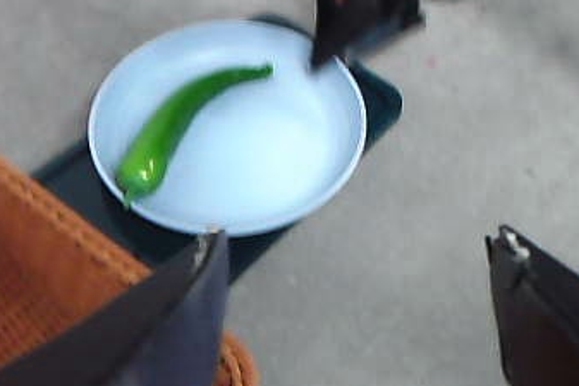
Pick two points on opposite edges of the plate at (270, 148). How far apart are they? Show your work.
Physical span ≈ 20.7 cm
Edges: (88, 128), (365, 128)
Span in pixels = 365 − 88 = 277 px
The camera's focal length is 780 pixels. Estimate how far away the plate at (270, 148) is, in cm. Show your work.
Depth = focal length × physical span / span in pixels = 780 × 20.7 / 277 = 58.3 cm
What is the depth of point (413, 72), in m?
0.676
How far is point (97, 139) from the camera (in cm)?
57.3
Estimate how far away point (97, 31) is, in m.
0.675
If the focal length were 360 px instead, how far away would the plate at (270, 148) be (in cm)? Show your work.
Depth = focal length × physical span / span in pixels = 360 × 20.7 / 277 = 26.9 cm
